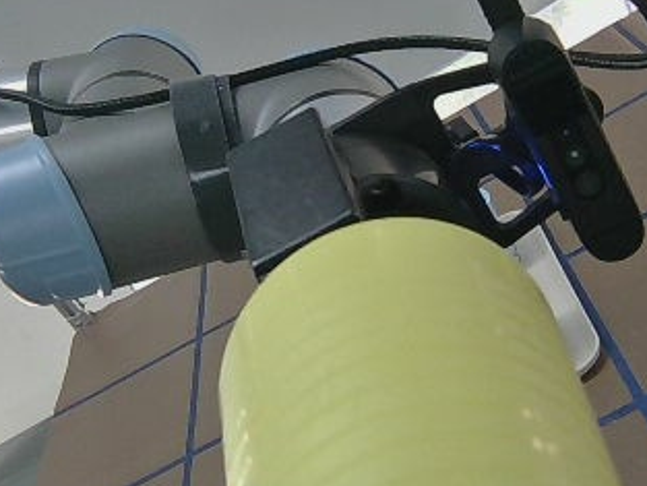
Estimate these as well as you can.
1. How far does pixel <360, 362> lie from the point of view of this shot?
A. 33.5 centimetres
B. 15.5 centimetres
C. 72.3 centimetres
B
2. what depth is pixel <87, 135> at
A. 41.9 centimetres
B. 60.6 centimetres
A
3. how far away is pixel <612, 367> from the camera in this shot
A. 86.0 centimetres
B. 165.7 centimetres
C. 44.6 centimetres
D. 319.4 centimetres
A
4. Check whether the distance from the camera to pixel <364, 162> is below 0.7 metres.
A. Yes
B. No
A
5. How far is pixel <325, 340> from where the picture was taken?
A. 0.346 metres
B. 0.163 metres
B
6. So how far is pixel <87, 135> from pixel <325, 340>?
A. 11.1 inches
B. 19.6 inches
A
